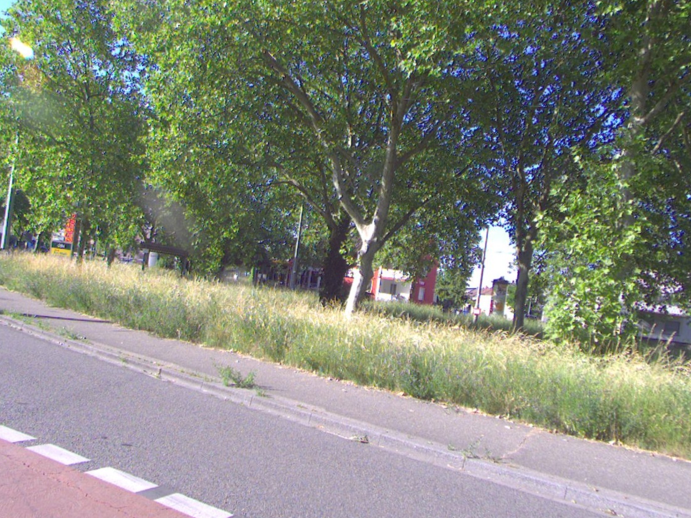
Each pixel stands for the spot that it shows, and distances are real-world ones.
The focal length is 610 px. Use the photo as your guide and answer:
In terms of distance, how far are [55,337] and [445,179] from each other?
22427 mm

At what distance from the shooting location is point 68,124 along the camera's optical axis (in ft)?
87.4

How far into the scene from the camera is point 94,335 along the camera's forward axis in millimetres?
12020

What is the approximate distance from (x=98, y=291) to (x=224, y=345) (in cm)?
515

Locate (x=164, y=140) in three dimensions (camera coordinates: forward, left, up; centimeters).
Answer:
(1833, 544, 341)

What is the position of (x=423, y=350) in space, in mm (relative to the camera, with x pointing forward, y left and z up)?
(9732, -1220, -1390)

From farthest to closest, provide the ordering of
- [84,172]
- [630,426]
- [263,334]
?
[84,172] > [263,334] > [630,426]

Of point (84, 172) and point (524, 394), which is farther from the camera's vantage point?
point (84, 172)

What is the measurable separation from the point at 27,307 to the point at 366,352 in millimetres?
10247

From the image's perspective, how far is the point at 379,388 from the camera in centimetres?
959

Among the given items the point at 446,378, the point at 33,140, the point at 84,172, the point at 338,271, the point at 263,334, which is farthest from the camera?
the point at 338,271

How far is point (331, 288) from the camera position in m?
32.3

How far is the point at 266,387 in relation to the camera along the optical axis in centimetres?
862

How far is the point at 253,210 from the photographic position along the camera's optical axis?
1296 inches

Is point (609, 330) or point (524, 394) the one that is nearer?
point (524, 394)

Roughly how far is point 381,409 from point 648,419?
132 inches

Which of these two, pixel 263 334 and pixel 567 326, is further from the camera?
pixel 567 326

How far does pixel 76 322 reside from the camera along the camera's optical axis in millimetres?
13653

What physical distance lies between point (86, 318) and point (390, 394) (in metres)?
8.84

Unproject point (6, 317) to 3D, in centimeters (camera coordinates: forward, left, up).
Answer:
(1318, 754, -126)

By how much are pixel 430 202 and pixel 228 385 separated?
2404 cm

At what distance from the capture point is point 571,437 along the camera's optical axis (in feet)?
26.1

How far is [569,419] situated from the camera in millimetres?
8091
